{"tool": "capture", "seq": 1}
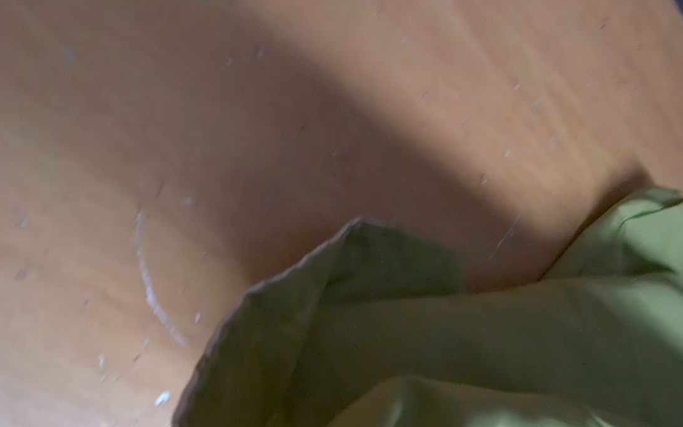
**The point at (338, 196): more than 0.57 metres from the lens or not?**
no

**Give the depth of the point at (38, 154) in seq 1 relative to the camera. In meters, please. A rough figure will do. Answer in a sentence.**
The point at (38, 154) in seq 1 has a depth from the camera of 0.18 metres.

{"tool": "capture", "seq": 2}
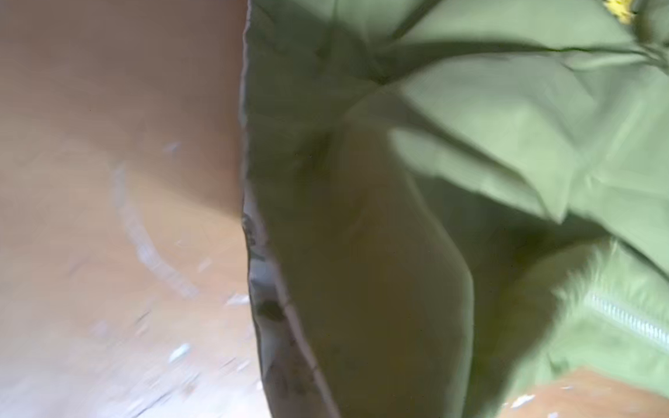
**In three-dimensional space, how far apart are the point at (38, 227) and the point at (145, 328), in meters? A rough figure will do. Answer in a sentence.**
Taking depth into account, the point at (38, 227) and the point at (145, 328) are 0.06 metres apart.

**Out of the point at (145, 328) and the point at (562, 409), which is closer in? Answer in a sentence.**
Depth-wise, of the point at (145, 328) and the point at (562, 409), the nearer is the point at (145, 328).

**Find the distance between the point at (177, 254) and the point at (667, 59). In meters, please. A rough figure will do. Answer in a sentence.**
The vector from the point at (177, 254) to the point at (667, 59) has a length of 0.38 metres.

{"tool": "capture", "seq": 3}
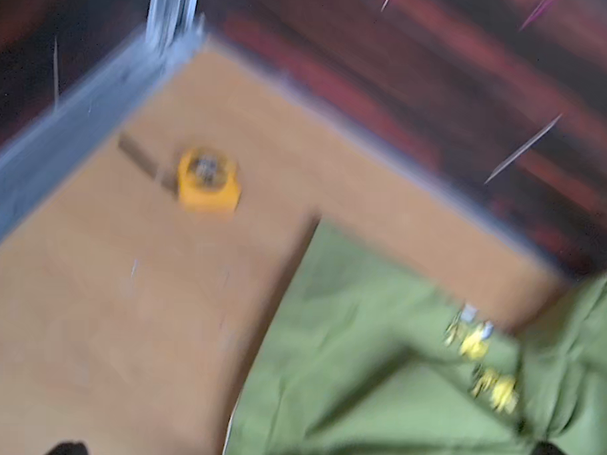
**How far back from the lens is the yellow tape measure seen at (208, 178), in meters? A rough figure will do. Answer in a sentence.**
The distance between the lens and the yellow tape measure seen at (208, 178) is 0.44 metres.

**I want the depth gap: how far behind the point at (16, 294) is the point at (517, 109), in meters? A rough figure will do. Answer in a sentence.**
Depth-wise, the point at (517, 109) exceeds the point at (16, 294) by 0.15 metres.

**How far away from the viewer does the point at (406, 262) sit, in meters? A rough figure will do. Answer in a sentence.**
The depth of the point at (406, 262) is 0.52 metres.

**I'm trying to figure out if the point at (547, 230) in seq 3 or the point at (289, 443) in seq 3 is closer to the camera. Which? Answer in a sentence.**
Between the point at (547, 230) in seq 3 and the point at (289, 443) in seq 3, the one closer to the camera is the point at (289, 443) in seq 3.

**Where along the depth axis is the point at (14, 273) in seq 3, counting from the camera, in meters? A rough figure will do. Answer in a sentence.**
The point at (14, 273) in seq 3 sits 0.36 metres from the camera.

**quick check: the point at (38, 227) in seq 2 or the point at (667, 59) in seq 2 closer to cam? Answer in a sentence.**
Depth-wise, of the point at (38, 227) in seq 2 and the point at (667, 59) in seq 2, the nearer is the point at (38, 227) in seq 2.

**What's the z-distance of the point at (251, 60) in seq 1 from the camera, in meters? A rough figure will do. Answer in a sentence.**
The image puts the point at (251, 60) in seq 1 at a depth of 0.23 metres.

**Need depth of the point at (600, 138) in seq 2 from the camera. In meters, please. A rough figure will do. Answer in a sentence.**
The point at (600, 138) in seq 2 is at a depth of 0.26 metres.

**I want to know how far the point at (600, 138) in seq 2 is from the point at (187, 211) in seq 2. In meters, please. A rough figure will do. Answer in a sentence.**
The distance separating the point at (600, 138) in seq 2 and the point at (187, 211) in seq 2 is roughly 0.28 metres.

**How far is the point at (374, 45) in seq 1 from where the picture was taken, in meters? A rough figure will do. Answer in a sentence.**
The camera sees the point at (374, 45) in seq 1 at a depth of 0.27 metres.

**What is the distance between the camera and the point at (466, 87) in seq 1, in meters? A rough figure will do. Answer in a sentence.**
The point at (466, 87) in seq 1 sits 0.31 metres from the camera.

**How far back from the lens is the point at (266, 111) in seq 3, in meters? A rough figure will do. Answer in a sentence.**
The estimated depth of the point at (266, 111) in seq 3 from the camera is 0.55 metres.

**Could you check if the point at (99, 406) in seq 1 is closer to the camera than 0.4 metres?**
yes

